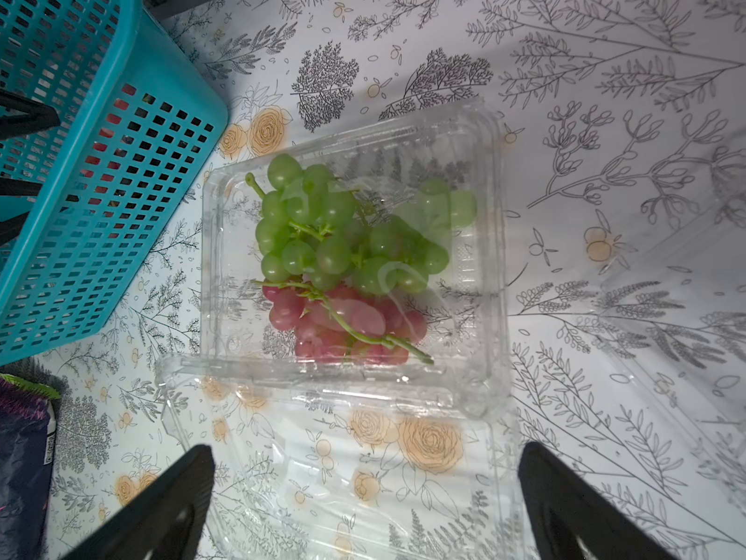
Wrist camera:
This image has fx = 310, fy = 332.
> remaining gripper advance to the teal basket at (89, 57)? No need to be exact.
319 mm
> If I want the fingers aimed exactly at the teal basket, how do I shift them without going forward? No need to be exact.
left: 284 mm, then up: 137 mm
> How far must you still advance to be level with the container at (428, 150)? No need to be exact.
155 mm
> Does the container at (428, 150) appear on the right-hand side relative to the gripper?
yes
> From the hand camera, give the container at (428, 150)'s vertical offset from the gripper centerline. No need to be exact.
up: 68 mm
